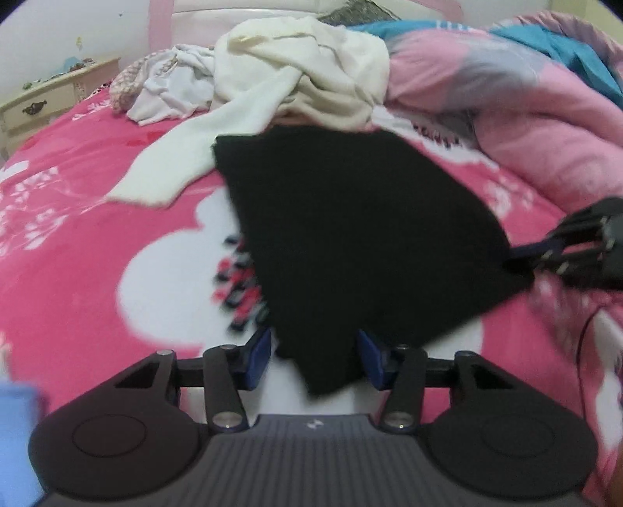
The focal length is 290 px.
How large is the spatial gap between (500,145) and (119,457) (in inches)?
22.87

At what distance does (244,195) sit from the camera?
223 mm

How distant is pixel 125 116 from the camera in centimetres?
37.2

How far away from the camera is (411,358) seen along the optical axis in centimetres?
9.1

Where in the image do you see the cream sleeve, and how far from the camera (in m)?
(155, 179), 0.244 m

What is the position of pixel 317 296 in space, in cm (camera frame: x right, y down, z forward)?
(0.2, 1.8, 17.1)

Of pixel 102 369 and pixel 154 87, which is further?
pixel 154 87

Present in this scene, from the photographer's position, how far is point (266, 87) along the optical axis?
14.33 inches

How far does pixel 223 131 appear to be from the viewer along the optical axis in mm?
328

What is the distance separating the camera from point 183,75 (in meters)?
0.387

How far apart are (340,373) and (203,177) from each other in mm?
229

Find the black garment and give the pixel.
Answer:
[350, 233]

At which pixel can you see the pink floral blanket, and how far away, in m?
(78, 296), 0.148 m

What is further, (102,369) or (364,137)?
(364,137)

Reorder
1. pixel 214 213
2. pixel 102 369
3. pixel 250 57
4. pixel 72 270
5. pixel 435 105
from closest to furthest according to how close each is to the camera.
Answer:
pixel 102 369 < pixel 72 270 < pixel 214 213 < pixel 250 57 < pixel 435 105

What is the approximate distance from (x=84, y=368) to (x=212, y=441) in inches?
5.07

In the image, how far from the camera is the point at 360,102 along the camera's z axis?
410mm

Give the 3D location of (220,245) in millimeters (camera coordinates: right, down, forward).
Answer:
(-69, -15, 206)

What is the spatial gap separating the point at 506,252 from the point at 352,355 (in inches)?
6.93

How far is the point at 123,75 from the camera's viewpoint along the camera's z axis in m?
0.363
